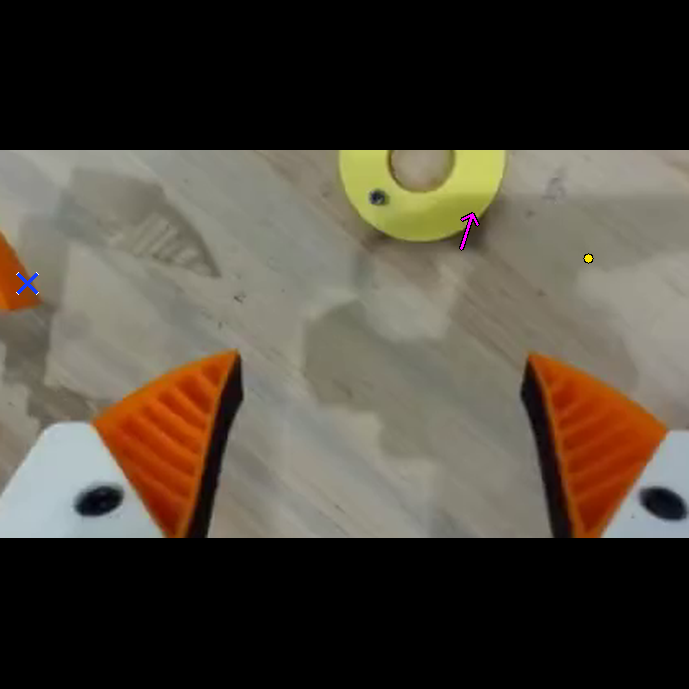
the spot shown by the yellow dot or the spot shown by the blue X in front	the spot shown by the blue X
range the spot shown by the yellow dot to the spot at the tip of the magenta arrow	2.9in
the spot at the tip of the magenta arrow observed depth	12.6in
